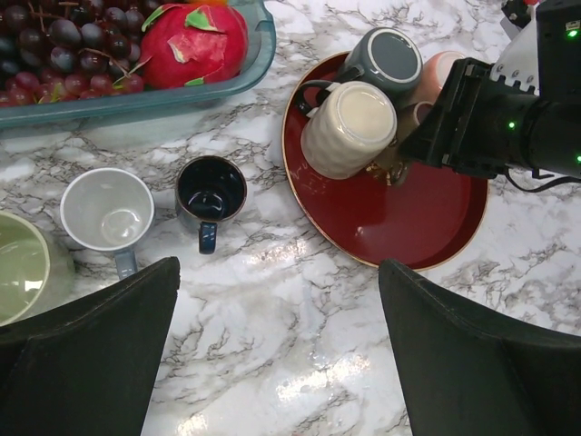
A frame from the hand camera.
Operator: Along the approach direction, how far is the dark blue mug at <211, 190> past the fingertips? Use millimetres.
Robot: 191 mm.
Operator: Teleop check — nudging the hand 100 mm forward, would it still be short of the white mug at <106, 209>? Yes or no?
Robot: Yes.
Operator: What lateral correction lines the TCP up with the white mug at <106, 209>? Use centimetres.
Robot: 17.7 cm left.
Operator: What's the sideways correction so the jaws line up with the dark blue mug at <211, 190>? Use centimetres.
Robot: 8.2 cm left.
